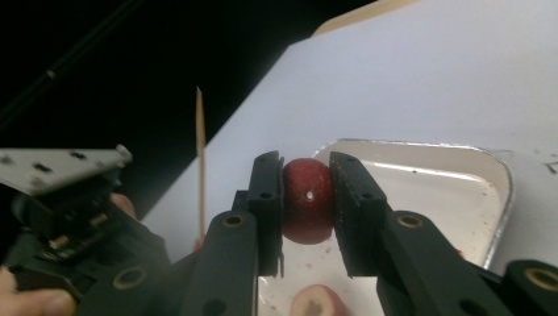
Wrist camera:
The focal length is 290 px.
Q1. How far does pixel column 396, row 177 lie from the point of view of this shot? Reply in plain English.
A1. I'd estimate 19.9 cm.

Q2. Could you estimate how far pixel column 471, row 178 is from the camera? Reply in plain English.
A2. About 16.4 cm.

Q3. From pixel column 266, row 221, how far is pixel column 175, row 163? Reply in plain English.
A3. Just about 107.8 cm.

Q4. Of the two, pixel column 227, row 266 and pixel column 175, row 163, which one is farther back? Reply in plain English.
A4. Looks like pixel column 175, row 163.

Q5. How far off is pixel column 48, row 83 from pixel column 471, row 178? Reply in plain English.
A5. Close to 113.3 cm.

